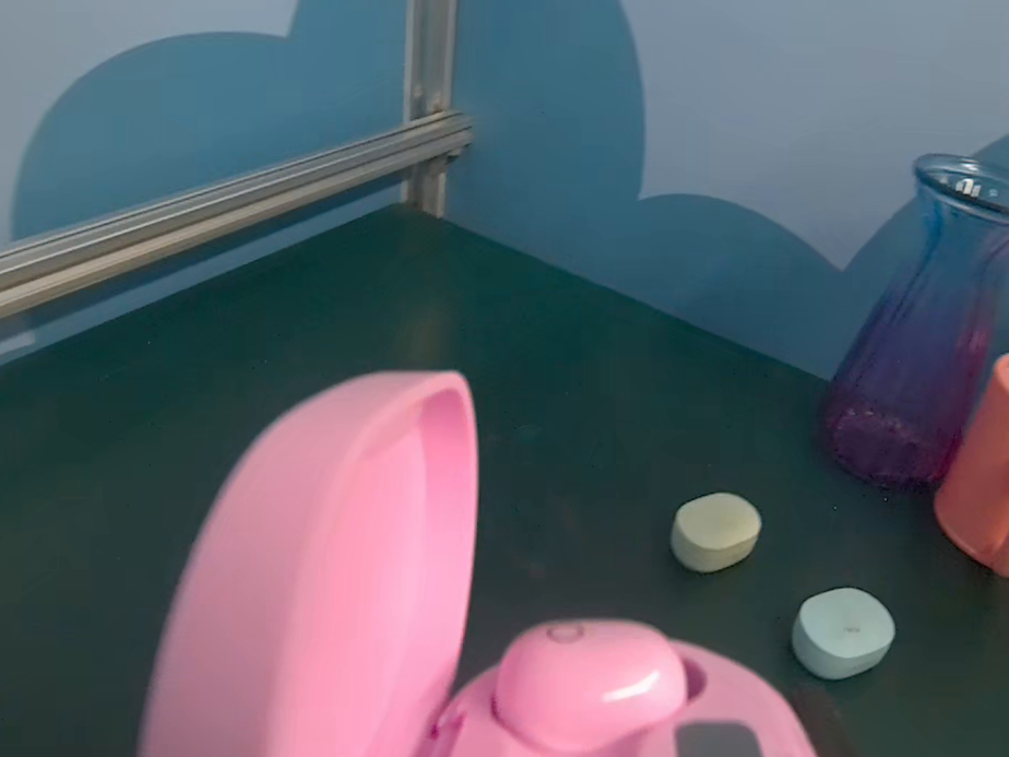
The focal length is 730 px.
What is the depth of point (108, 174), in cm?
53.5
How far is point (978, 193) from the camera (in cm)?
48.8
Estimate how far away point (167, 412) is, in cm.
49.9
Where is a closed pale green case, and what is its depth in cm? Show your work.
Position in the image: (715, 531)
Edge pixels: (670, 548), (759, 515)
Span in the image = √((759 - 670)² + (548 - 515)²) = 95 px
Actual span ≈ 6.4 cm
Distance from the camera = focal length × actual span / span in the image = 730 × 6.4 / 95 = 49.2 cm
